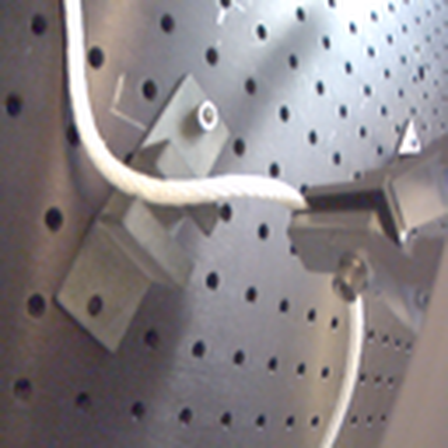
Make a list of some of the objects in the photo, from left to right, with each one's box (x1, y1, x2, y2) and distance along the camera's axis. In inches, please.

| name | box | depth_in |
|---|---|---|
| gray metal bracket | [56, 77, 228, 350] | 4.9 |
| silver bolt | [196, 102, 220, 133] | 6.2 |

